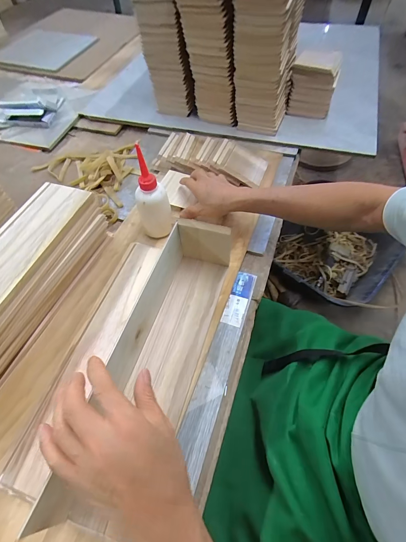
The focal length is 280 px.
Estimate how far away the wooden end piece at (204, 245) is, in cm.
45.2
